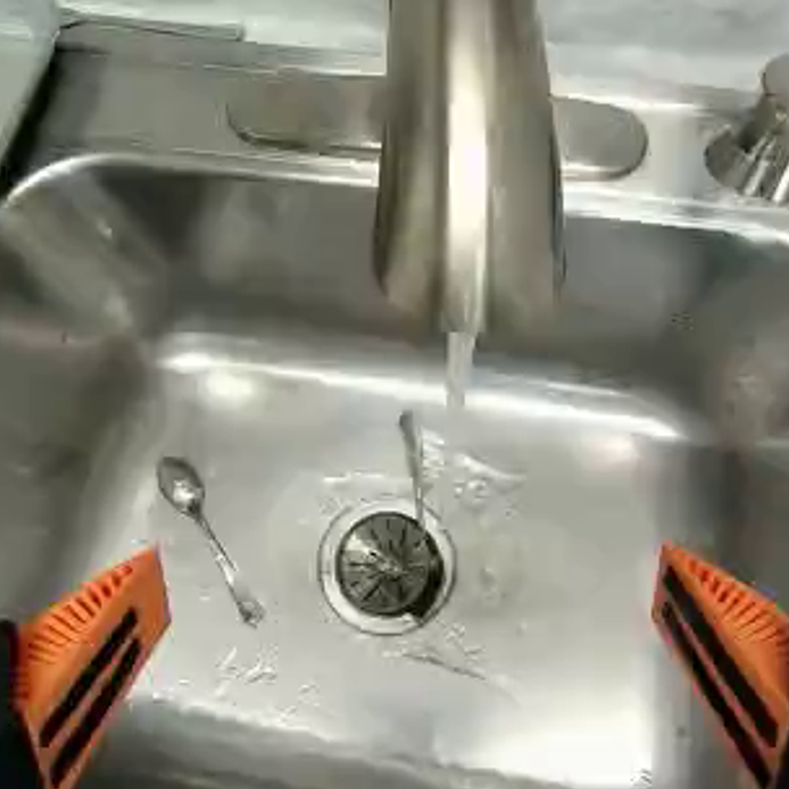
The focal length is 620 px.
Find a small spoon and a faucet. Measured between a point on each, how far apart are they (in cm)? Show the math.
Small spoon: pixel (177, 478), depth ~ 53.3 cm
Faucet: pixel (471, 258), depth ~ 15.3 cm
Difference across the image ~ 23.0 cm
Depth difference = 53.3 - 15.3 = 38.0 cm
Distance = sqrt(difference across the image**2 + depth difference**2) = sqrt(23.0**2 + 38.0**2) = 44.4 cm
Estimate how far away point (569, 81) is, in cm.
39.5
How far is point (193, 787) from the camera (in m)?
0.444
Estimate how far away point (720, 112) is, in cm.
38.2
